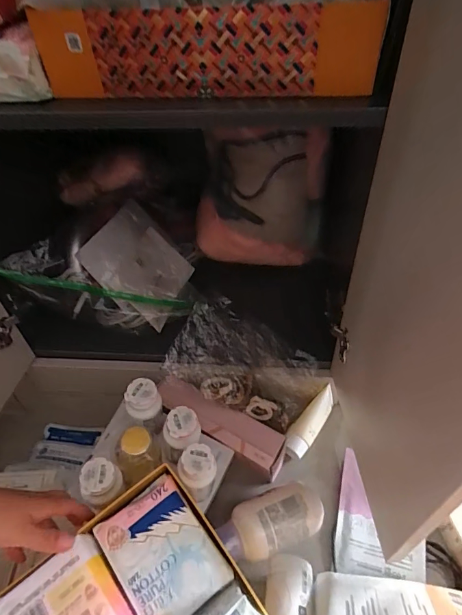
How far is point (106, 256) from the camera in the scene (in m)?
0.68

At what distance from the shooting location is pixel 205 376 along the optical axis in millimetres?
662

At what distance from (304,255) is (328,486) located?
43.1cm

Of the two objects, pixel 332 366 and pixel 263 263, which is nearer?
pixel 332 366

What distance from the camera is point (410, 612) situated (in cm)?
43.2

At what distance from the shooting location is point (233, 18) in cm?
36.3

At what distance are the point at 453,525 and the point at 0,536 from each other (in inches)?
21.94

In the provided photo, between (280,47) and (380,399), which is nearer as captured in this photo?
(280,47)

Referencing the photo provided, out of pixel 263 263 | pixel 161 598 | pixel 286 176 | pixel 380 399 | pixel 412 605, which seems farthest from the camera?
pixel 263 263

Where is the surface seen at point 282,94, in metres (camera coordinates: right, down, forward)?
(0.054, -0.223, 0.419)

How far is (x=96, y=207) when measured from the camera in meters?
0.76

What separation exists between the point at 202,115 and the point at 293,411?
496mm

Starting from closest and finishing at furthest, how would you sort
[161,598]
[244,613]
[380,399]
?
[244,613], [161,598], [380,399]

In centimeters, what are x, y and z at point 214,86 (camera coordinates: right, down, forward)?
(-1.7, -23.1, 41.7)

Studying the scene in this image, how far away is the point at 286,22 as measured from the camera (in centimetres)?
37.3

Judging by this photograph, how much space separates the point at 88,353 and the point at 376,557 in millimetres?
559

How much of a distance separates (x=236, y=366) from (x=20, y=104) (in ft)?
1.53

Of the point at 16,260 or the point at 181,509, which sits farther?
the point at 16,260

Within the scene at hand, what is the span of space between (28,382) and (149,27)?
24.89 inches

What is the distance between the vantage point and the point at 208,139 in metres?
0.71

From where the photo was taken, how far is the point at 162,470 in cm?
45.7

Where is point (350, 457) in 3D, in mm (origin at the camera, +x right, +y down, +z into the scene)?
(192, 241, 645)

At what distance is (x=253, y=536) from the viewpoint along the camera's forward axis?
527 millimetres
